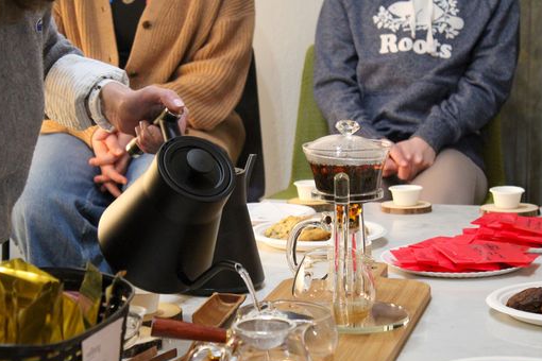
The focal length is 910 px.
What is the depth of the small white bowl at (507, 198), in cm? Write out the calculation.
Endpoints: (489, 191), (524, 191)
Real span: about 8.0 cm
Apparent span = 524 - 489 = 35 px
Depth = focal length * real span / apparent span = 910 * 8.0 / 35 = 208.0 cm
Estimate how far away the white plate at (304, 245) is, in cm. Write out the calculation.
Endpoints: (254, 236), (385, 235)
Real span: about 25.3 cm
Apparent span = sqrt((385 - 254)^2 + (236 - 235)^2) = 131 px
Depth = focal length * real span / apparent span = 910 * 25.3 / 131 = 175.7 cm
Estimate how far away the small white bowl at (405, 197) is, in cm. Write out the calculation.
Endpoints: (388, 189), (422, 189)
Real span: about 7.8 cm
Apparent span = 422 - 388 = 34 px
Depth = focal length * real span / apparent span = 910 * 7.8 / 34 = 208.8 cm
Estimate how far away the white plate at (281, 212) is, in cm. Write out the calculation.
Endpoints: (250, 221), (315, 210)
Real span: about 14.6 cm
Apparent span = sqrt((315 - 250)^2 + (221 - 210)^2) = 66 px
Depth = focal length * real span / apparent span = 910 * 14.6 / 66 = 201.3 cm
